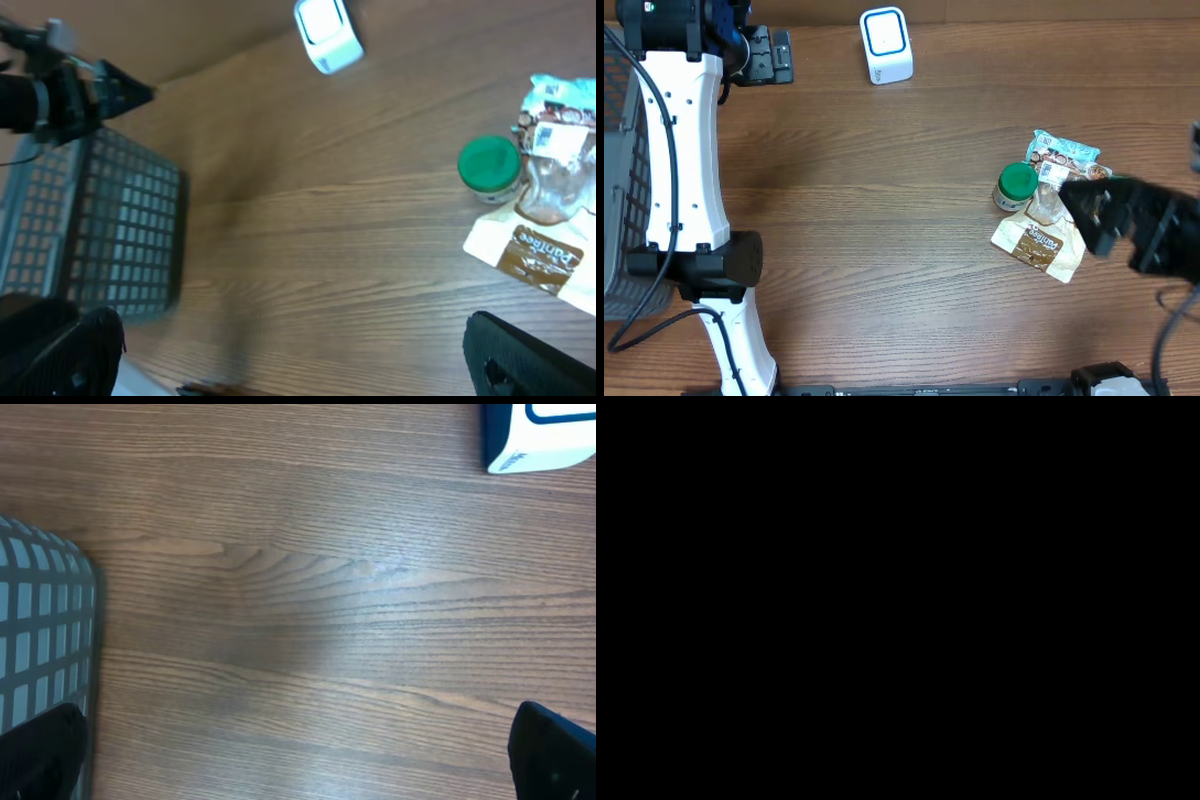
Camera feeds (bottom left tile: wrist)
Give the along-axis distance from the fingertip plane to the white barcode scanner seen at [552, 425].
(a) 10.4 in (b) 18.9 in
a
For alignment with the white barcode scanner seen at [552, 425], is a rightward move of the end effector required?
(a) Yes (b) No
a
